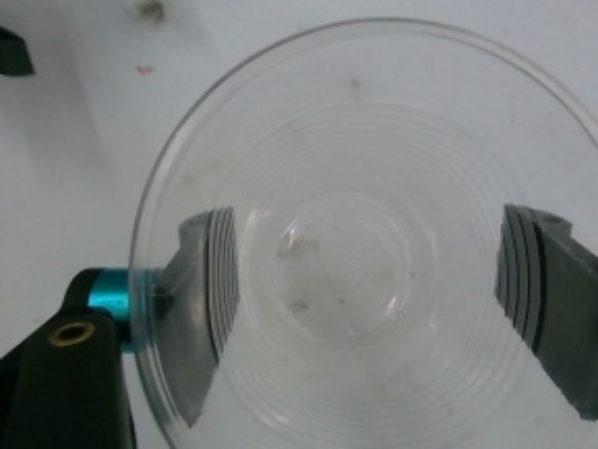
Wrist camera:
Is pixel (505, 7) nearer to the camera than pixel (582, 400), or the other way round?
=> pixel (582, 400)
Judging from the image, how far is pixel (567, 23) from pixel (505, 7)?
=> ~1.6 in
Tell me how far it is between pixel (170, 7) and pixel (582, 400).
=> ~13.3 in
